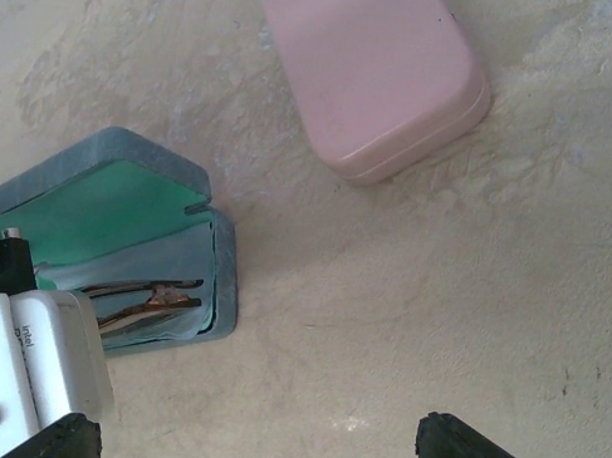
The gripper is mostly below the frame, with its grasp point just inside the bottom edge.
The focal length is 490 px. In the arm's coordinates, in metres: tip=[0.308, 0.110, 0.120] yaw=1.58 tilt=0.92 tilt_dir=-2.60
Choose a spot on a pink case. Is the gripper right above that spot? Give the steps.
Pink case: pixel (387, 80)
Where the gripper would land: (427, 434)
Offset right in the image: about 0.008 m (measured parallel to the ground, though from here the point appears left of the landing spot)
Offset up in the image: about 0.130 m
Image right, in the arm's axes = (cos(yaw), sin(yaw)) = (cos(1.58), sin(1.58)) = (-0.009, 1.000)
Image up, in the arm's axes = (-sin(yaw), cos(yaw)) = (-1.000, -0.009)
Move = offset right * image right + offset up * image up = 0.008 * (-0.009, 1.000) + 0.130 * (-1.000, -0.009) = (-0.130, 0.007) m
New position = tip + move = (0.308, 0.110) + (-0.130, 0.007) = (0.178, 0.117) m
Distance to move = sqrt((-0.130)^2 + 0.007^2) = 0.130 m
Lined up (within 0.02 m)? 0.130 >= 0.02, so no
